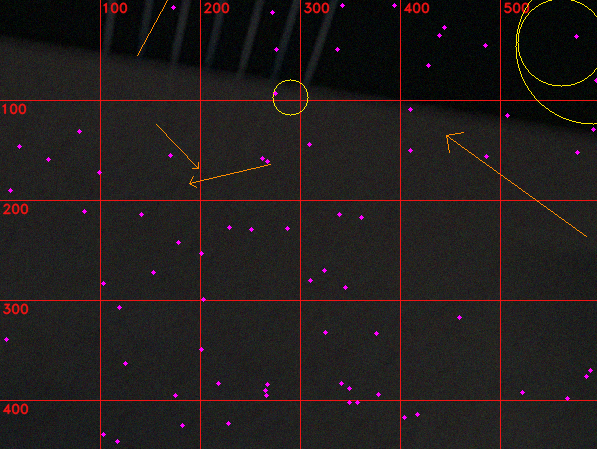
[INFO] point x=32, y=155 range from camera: 39.7 cm.
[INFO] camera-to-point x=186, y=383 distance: 32.9 cm.
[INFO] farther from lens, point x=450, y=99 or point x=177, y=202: Point x=450, y=99.
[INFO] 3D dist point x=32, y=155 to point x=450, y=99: 23.7 cm.
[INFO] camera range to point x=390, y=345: 37.3 cm.
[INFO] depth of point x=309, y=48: 48.2 cm.
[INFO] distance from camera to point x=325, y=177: 44.1 cm.
